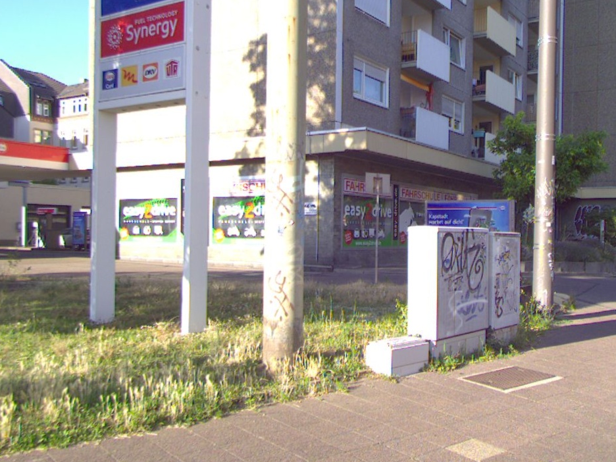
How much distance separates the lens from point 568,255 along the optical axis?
21.3 m

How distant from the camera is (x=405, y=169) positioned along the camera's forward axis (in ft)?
78.6

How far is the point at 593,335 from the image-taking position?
8443 millimetres

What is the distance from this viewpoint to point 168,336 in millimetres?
6796

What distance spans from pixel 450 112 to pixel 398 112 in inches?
190

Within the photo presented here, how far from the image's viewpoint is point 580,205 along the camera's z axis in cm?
3956

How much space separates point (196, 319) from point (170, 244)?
17.7 m

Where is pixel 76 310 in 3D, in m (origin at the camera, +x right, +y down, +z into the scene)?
(-3.08, 1.02, 9.13)

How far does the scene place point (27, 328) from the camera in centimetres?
775

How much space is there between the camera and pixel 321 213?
20.7 meters

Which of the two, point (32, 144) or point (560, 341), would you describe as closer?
point (560, 341)

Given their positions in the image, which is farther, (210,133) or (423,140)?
(423,140)

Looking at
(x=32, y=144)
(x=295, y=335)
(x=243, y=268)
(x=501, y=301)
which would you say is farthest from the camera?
(x=32, y=144)

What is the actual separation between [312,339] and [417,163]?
17084mm

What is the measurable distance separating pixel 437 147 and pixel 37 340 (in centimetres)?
1796

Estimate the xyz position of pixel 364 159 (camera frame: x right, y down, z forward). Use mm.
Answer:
(1908, -2285, 21764)

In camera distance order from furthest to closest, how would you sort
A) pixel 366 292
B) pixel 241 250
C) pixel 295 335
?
1. pixel 241 250
2. pixel 366 292
3. pixel 295 335

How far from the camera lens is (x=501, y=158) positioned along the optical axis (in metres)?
29.8

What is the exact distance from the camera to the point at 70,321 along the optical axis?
8.20m

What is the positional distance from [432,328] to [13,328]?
182 inches

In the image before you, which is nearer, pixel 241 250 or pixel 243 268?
pixel 243 268

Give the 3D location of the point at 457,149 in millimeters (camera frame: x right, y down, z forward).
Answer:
(5621, -2949, 24144)

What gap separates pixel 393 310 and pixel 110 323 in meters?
3.45
